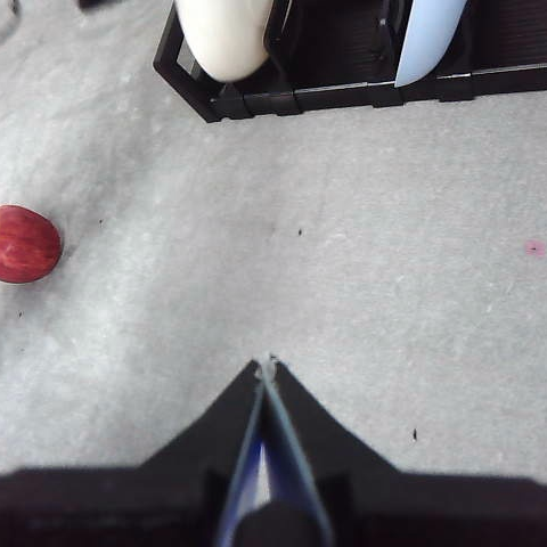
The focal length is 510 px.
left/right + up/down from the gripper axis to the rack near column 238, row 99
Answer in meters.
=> The alignment correction needed for the rack near column 238, row 99 in the gripper's own frame is 0.026 meters left and 0.051 meters up.
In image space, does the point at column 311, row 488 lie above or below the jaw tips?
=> In the image, the point at column 311, row 488 is below the jaw tips.
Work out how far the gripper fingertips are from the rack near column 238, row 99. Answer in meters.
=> Measured from the fingertips, the rack near column 238, row 99 is 0.345 meters away.
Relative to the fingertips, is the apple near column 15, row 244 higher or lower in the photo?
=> The apple near column 15, row 244 is higher in the photo.
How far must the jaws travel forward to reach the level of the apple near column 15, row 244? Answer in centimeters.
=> The gripper's remaining advance to be level with the apple near column 15, row 244 is 32.3 centimeters.
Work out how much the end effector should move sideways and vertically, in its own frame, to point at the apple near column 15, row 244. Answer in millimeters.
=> The alignment correction needed for the apple near column 15, row 244 in the gripper's frame is 227 millimeters left and 71 millimeters down.
